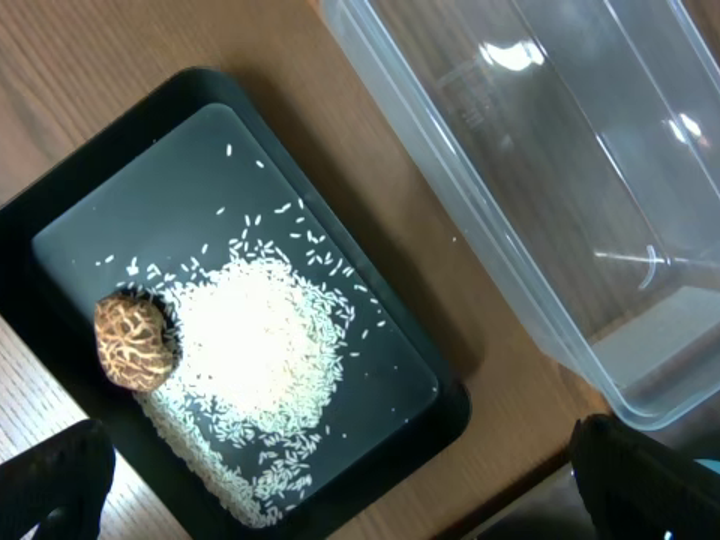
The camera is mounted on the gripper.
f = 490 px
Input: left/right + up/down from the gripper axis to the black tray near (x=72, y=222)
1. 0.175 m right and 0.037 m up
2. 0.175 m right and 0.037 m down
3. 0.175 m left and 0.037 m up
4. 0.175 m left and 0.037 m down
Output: 4. 0.175 m left and 0.037 m down
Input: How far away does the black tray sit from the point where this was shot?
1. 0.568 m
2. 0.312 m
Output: 2. 0.312 m
